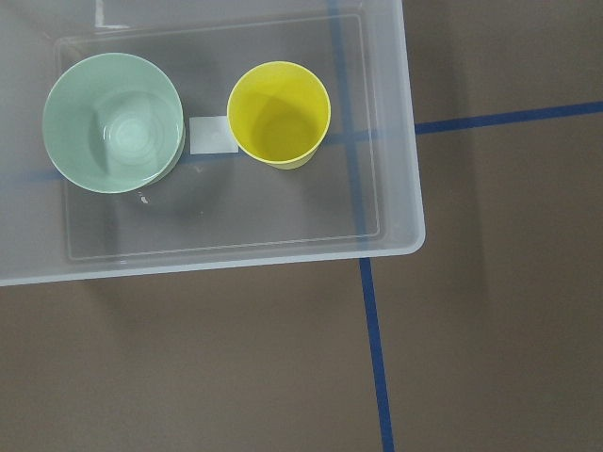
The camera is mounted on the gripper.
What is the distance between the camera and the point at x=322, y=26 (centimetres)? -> 41.4 cm
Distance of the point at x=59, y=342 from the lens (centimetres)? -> 40.6 cm
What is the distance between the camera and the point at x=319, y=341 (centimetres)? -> 39.8 cm
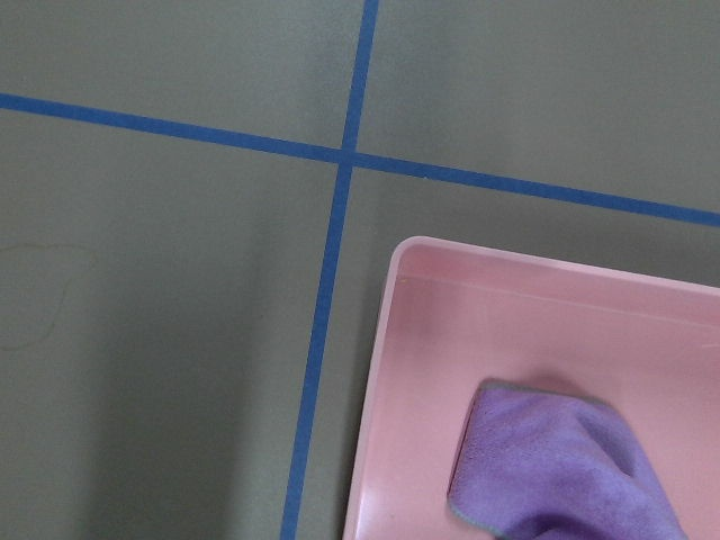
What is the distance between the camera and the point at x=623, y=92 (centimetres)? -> 38.1 cm
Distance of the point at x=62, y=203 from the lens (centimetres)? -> 34.5 cm
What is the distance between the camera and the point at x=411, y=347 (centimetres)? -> 35.3 cm
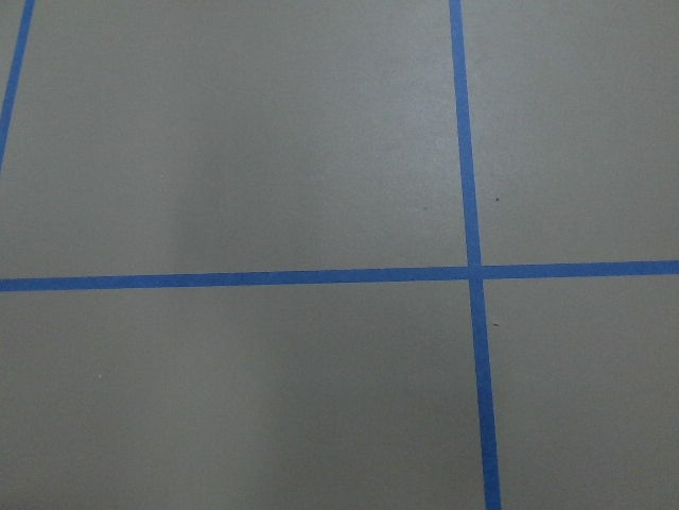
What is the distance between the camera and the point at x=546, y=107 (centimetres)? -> 38.8 cm
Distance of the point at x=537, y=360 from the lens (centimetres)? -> 33.7 cm
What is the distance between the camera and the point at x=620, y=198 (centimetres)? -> 36.4 cm
